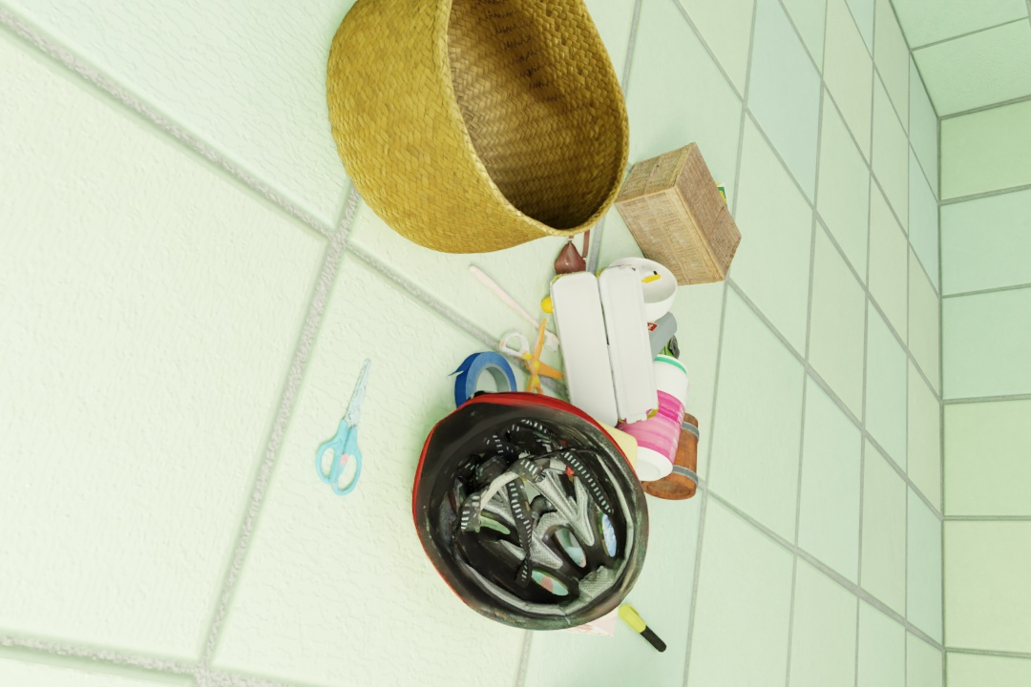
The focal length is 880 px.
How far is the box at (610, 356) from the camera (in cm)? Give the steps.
Edges: (591, 273), (613, 427)
Actual span: about 20.0 cm
Span in the image = sqrt((613 - 591)^2 + (427 - 273)^2) = 156 px
Depth = focal length * actual span / span in the image = 880 * 20.0 / 156 = 112.8 cm
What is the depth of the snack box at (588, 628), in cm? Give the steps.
Edges: (536, 580), (618, 615)
Actual span: about 10.4 cm
Span in the image = sqrt((618 - 536)^2 + (615 - 580)^2) = 89 px
Depth = focal length * actual span / span in the image = 880 * 10.4 / 89 = 102.8 cm
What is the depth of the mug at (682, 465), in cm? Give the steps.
Edges: (696, 418), (648, 494)
Actual span: about 13.2 cm
Span in the image = sqrt((696 - 648)^2 + (494 - 418)^2) = 90 px
Depth = focal length * actual span / span in the image = 880 * 13.2 / 90 = 129.1 cm
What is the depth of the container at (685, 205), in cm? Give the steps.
Edges: (647, 159), (711, 283)
Actual span: about 21.4 cm
Span in the image = sqrt((711 - 647)^2 + (283 - 159)^2) = 140 px
Depth = focal length * actual span / span in the image = 880 * 21.4 / 140 = 134.5 cm
